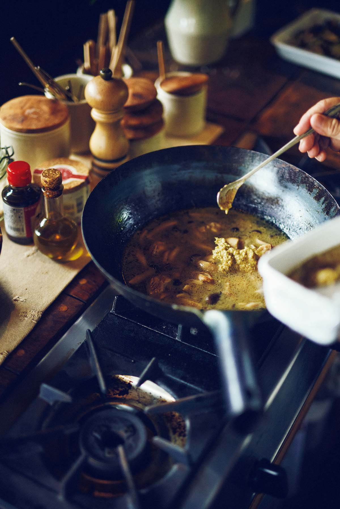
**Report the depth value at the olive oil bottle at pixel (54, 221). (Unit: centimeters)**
111.7 cm

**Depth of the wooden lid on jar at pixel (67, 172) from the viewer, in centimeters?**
118.1 cm

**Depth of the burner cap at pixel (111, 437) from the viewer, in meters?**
0.919 m

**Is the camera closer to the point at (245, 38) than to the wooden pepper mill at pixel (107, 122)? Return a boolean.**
false

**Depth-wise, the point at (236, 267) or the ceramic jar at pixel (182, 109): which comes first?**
the point at (236, 267)

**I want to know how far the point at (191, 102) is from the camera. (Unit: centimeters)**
138.9 cm

